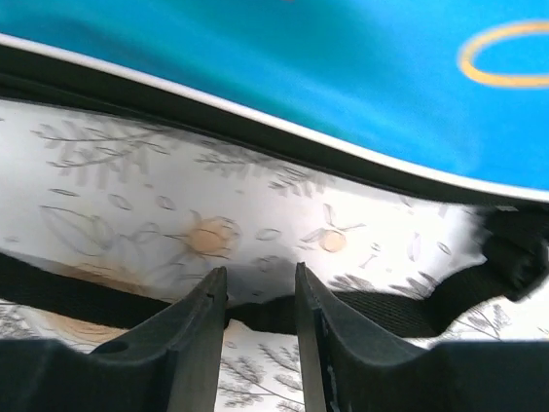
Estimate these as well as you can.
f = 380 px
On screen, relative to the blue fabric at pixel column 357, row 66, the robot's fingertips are lower.
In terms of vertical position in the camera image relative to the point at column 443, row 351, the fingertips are further up.
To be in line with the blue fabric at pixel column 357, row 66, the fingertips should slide 26 millimeters right.
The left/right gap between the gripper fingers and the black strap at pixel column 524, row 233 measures 91 millimeters right.
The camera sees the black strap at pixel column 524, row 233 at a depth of 131 millimeters.
